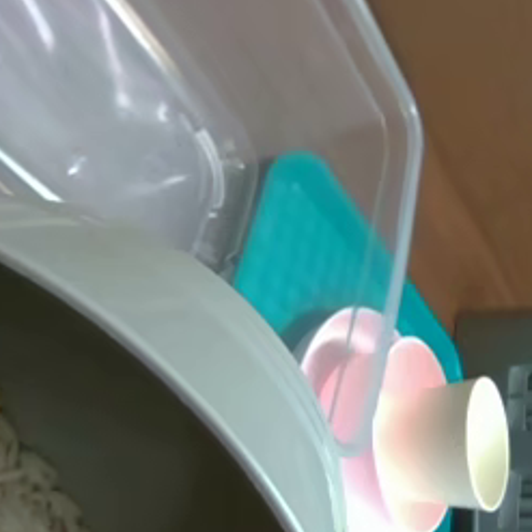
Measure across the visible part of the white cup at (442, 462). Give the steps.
True span ≈ 6.6 cm
Edges: (436, 388), (446, 503)
Apparent span = √((446 − 436)² + (503 − 388)²) = 115 px
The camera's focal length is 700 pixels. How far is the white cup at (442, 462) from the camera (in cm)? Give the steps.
Distance = focal length × true span / apparent span = 700 × 6.6 / 115 = 40.2 cm
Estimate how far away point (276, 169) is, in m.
0.384
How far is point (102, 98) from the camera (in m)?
0.299
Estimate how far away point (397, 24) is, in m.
0.563
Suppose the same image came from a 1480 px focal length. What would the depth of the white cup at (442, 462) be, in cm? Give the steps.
Distance = focal length × true span / apparent span = 1480 × 6.6 / 115 = 84.9 cm
